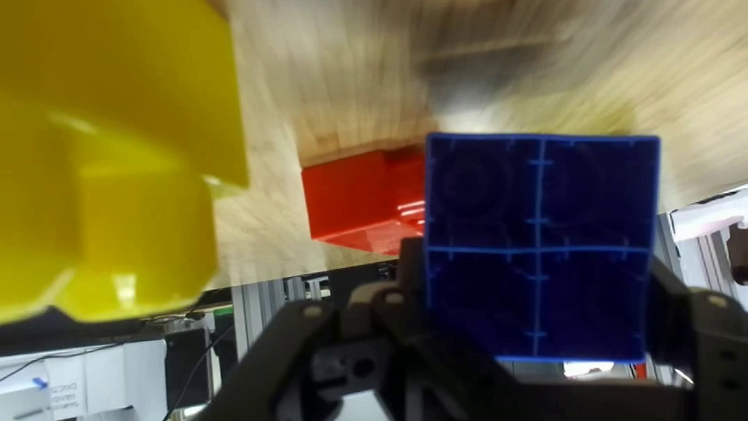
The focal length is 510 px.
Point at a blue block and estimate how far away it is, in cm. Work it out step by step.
Pixel: (539, 209)
Opposite edges: (426, 245), (651, 249)
Span in pixels = √((651 - 426)² + (249 - 245)²) = 225 px
True span ≈ 5.8 cm
Distance from the camera = focal length × true span / span in pixels = 510 × 5.8 / 225 = 13.1 cm
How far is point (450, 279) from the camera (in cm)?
14.0
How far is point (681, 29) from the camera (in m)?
0.148
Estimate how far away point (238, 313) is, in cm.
69.7
